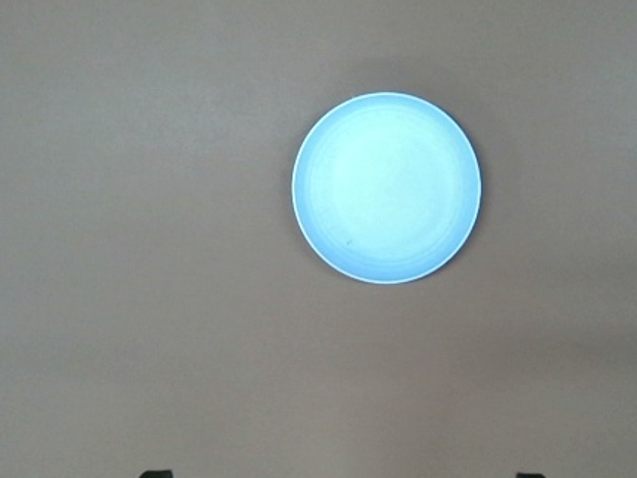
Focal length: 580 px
Q: Determine the physical width of the blue plate.
A: ~199 mm
